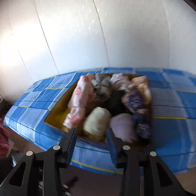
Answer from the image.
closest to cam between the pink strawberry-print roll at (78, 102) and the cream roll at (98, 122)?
the cream roll
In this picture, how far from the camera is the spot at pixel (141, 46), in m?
0.430 metres
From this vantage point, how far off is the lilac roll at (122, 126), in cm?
18.8 centimetres
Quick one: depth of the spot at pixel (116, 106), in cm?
24.0 centimetres
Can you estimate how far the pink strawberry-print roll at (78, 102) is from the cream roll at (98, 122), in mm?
77 millimetres
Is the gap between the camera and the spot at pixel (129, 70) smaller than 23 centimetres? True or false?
false
